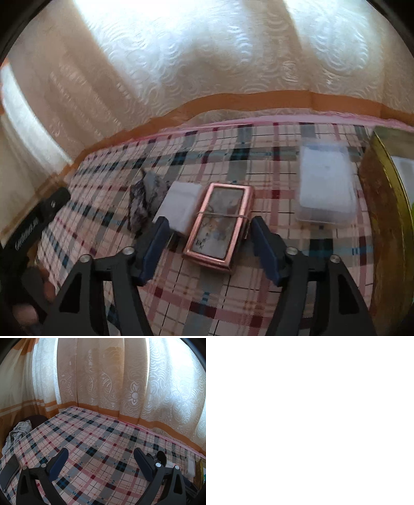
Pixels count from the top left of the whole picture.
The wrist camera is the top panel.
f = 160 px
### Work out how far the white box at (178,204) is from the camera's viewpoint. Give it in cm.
Roughly 13.6 centimetres

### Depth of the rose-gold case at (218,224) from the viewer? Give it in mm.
Roughly 117 millimetres

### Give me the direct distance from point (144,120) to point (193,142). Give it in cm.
Roughly 12.8 centimetres

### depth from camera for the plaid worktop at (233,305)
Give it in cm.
Roughly 8.7 centimetres

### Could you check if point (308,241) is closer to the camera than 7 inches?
Yes

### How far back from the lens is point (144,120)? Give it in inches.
Roughly 11.0 inches

